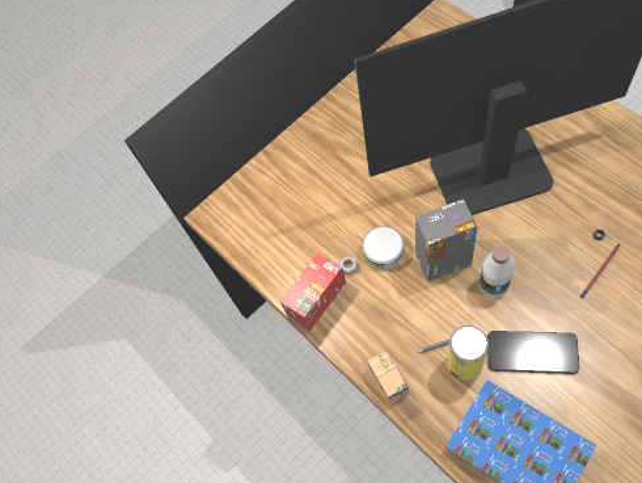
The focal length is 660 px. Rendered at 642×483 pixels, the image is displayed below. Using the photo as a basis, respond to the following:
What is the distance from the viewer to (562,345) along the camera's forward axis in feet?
3.999

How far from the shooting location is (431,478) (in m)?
1.727

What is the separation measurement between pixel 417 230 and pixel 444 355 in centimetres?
24.3

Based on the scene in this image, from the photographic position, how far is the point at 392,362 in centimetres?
121.1

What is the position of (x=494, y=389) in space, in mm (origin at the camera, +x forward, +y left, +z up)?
(1174, -311, -264)

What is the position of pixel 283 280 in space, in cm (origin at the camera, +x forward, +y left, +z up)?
(137.0, 7.8, -8.1)

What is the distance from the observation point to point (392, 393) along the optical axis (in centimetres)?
118.4

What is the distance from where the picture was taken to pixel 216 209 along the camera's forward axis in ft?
4.840

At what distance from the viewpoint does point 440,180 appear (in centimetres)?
141.7

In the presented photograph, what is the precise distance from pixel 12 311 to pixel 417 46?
5.560 ft

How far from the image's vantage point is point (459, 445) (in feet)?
3.730

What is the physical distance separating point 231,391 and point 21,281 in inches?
33.56

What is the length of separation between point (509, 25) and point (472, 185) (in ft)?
1.351

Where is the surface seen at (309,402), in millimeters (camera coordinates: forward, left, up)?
(1868, 32, -461)

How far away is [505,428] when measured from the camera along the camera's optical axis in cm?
114.0

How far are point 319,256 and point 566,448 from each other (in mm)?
563

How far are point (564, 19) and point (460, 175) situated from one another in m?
0.411

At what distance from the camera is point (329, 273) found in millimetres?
1280
